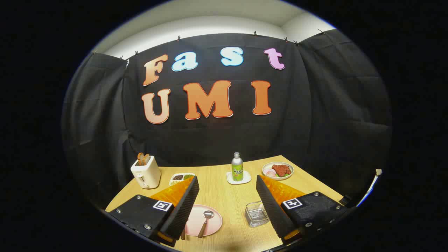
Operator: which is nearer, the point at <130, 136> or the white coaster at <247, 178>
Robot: the white coaster at <247, 178>
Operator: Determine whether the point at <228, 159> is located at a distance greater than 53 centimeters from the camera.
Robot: yes
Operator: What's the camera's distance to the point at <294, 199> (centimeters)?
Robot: 6 centimeters
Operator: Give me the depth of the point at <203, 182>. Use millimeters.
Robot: 586 millimeters
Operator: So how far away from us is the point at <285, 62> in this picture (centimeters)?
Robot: 78 centimeters
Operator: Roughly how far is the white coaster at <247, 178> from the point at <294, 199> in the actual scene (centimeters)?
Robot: 58 centimeters
